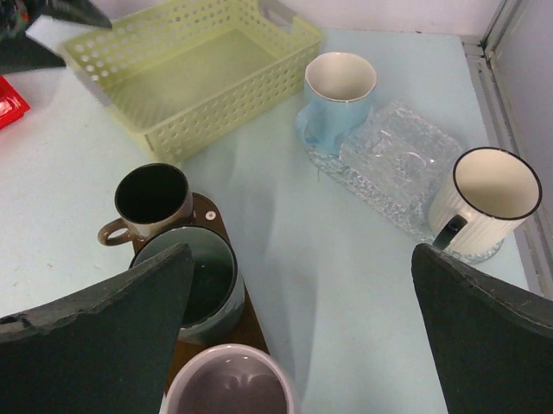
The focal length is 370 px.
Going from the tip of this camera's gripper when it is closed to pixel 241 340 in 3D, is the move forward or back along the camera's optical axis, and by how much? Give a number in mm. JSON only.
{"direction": "forward", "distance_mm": 215}

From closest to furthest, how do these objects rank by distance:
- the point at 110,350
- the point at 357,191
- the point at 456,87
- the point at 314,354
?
the point at 110,350, the point at 314,354, the point at 357,191, the point at 456,87

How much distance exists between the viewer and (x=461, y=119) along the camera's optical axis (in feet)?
1.74

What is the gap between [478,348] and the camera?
9.0 centimetres

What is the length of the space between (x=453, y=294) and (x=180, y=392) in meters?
0.23

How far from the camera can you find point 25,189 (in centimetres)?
49.1

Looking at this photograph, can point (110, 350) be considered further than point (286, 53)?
No

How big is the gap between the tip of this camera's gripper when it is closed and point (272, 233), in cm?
30.0

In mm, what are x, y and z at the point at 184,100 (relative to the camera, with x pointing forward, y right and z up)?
(558, -134, 157)

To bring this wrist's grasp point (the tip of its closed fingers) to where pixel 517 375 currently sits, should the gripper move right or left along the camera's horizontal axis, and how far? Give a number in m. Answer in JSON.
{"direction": "right", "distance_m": 0.040}

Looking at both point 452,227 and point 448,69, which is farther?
point 448,69

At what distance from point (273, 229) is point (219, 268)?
96mm

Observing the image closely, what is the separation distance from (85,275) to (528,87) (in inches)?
26.23

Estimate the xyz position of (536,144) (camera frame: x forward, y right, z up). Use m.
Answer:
(0.519, 0.383, 0.093)

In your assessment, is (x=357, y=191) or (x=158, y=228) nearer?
(x=158, y=228)

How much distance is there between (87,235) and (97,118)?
19.0 cm

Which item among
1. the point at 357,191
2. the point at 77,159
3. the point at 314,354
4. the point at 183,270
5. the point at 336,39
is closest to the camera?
the point at 183,270

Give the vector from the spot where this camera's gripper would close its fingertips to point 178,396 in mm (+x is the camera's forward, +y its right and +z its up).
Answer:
(124, -81, -120)

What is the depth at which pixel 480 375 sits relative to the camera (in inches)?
3.51

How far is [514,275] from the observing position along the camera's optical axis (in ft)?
1.34

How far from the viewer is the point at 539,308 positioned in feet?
0.26

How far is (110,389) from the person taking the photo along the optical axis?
3.49 inches

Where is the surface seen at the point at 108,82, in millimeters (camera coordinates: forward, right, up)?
(571, -250, 187)

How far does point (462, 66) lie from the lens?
1.930ft

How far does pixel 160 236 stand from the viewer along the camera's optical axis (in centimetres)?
32.5

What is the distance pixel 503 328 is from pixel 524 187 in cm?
35.1

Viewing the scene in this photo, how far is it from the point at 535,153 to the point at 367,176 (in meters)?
0.30
